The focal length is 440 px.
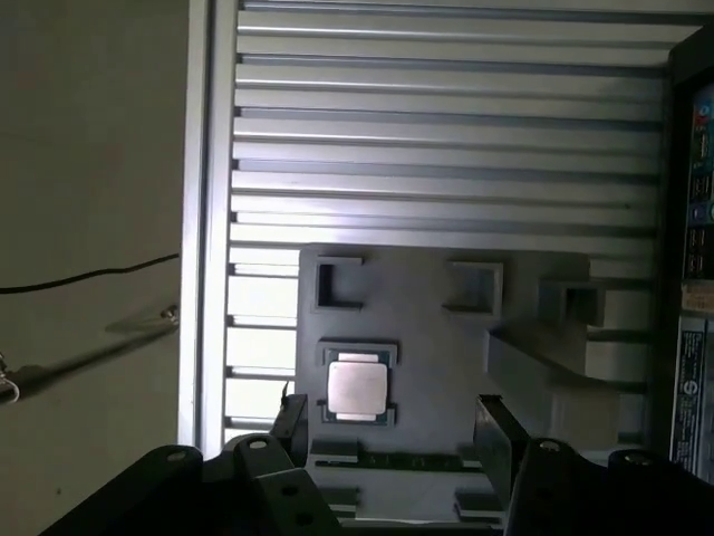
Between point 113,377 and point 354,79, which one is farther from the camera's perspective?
point 113,377

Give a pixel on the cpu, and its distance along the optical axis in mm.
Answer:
[357,388], 317 mm

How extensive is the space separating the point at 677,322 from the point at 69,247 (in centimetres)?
134.4

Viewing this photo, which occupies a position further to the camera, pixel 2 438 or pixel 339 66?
pixel 2 438

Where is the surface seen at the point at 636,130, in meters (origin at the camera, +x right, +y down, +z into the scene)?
(0.209, -0.108, 0.328)

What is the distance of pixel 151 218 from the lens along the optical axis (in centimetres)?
118.2

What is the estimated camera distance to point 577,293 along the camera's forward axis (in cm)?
30.2

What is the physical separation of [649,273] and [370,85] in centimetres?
25.5

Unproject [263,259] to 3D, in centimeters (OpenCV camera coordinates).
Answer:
(-7.2, -1.1, 33.7)

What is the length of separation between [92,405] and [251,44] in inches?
47.95

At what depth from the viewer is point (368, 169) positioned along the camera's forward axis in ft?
1.09

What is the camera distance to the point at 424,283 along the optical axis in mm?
330

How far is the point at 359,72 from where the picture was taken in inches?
13.02

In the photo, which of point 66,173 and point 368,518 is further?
point 66,173

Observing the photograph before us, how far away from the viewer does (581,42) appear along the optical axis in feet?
1.07

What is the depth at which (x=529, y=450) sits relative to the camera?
10.4cm

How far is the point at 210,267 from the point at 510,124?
0.25 meters

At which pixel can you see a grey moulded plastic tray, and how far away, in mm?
(436, 324), 330 mm

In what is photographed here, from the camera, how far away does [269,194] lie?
33.5 cm
